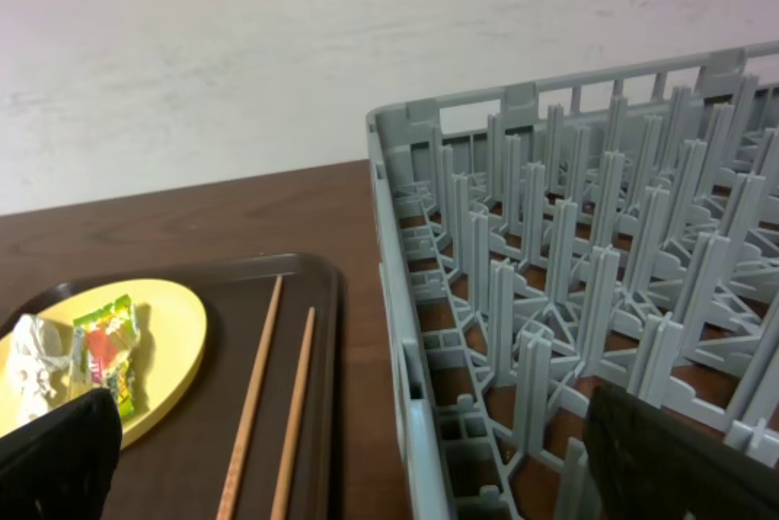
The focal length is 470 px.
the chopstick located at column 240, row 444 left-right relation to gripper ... left
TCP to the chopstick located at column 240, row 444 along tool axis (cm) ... 13.4
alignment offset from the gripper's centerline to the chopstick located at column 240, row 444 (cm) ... left 6.0; down 14.6
